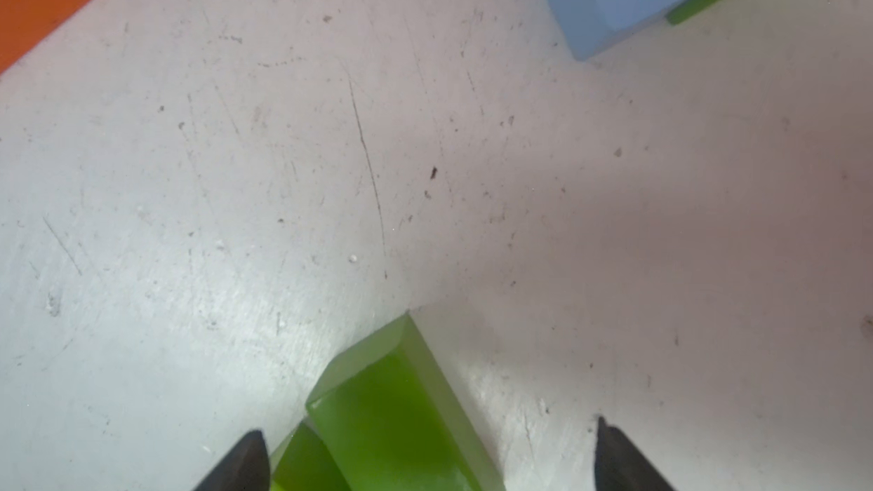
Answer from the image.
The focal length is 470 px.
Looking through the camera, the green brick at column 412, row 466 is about 0.13 m away.
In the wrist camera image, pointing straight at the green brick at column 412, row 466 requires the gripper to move down.
